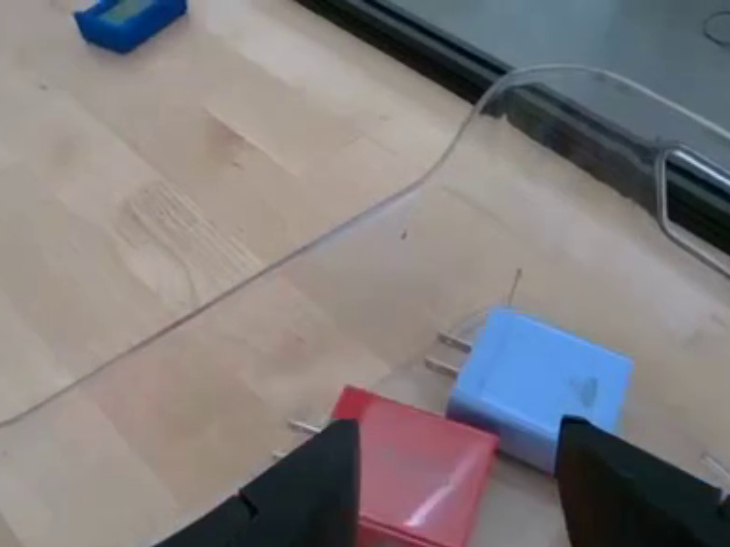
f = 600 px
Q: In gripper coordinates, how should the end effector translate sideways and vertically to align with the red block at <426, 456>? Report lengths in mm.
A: left 2 mm; down 49 mm
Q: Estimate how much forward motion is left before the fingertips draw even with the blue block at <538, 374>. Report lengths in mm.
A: 102 mm
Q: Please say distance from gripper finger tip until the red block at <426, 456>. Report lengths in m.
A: 0.090 m
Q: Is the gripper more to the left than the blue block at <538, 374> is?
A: yes
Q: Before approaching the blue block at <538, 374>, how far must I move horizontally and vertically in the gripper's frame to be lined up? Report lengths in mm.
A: right 40 mm; down 33 mm
